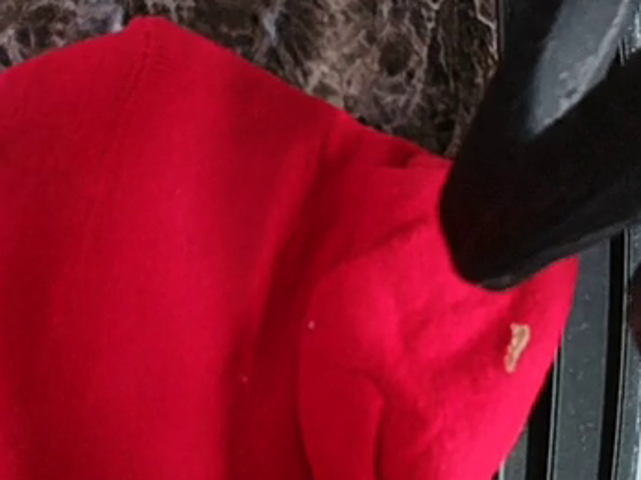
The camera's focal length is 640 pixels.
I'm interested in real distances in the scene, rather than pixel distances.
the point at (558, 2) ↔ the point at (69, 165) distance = 58 mm
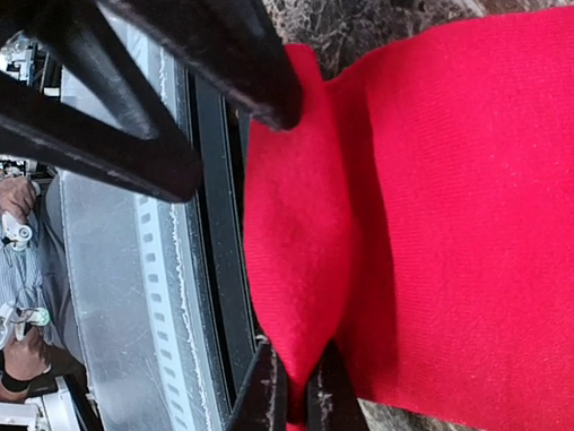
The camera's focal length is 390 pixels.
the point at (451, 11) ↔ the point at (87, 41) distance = 81 mm
